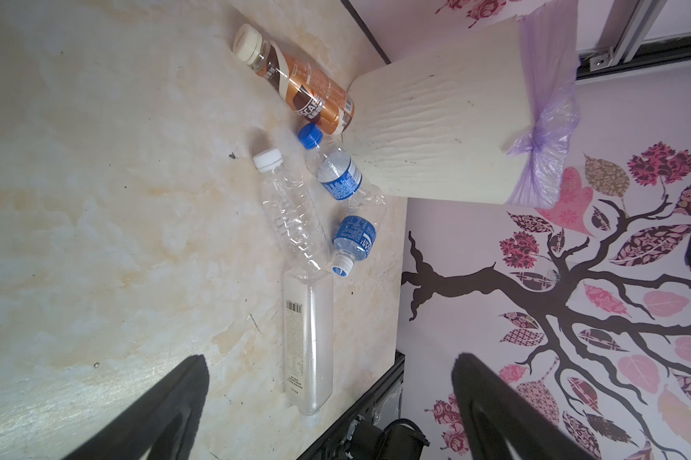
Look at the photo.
Operator: I need the gripper to get closer to the brown bottle near (320,101). In the image, should it go down or up?
Robot: up
Operator: If the fingertips moved straight toward the blue-labelled bottle near (330,164) and could travel 40 cm, would they reach it? True or false?
Robot: true
Operator: If we drive the gripper forward 50 cm, do the fingertips go past the point where they'd be even with the brown bottle near (320,101)? True or false?
Robot: true
